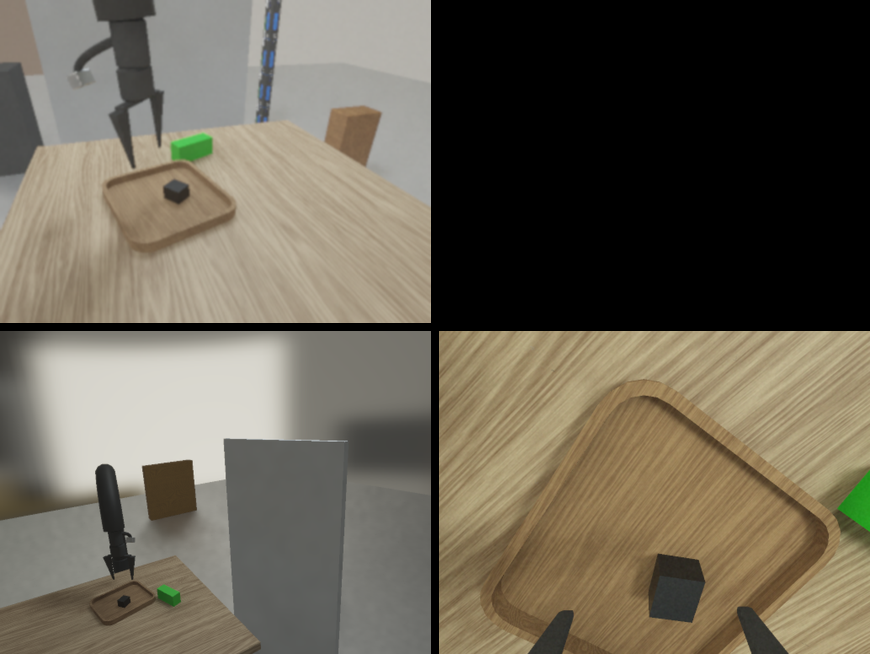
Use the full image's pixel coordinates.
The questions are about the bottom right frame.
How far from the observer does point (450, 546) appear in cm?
21.9

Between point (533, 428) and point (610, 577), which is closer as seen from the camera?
point (533, 428)

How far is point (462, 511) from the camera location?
20.9cm

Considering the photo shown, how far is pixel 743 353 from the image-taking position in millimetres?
178

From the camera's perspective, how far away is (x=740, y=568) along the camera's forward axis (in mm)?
232

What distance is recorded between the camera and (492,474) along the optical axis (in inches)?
7.86

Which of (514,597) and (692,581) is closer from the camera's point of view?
(692,581)

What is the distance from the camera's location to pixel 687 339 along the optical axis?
174 millimetres

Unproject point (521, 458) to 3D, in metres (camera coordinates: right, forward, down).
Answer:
(-0.087, 0.196, -0.022)

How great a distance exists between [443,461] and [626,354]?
0.445 ft

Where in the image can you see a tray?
(648, 514)

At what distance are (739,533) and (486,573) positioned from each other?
192 mm

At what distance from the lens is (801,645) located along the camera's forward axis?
270 mm

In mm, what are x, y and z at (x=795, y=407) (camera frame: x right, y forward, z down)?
(89, 191, -53)

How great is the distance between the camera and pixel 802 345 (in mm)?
178

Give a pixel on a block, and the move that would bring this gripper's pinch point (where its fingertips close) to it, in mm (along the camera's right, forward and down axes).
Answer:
(675,588), offset (14, 64, 10)

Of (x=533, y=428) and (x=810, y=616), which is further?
(x=810, y=616)

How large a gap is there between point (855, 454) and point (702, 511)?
110 millimetres

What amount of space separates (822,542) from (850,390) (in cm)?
10.2
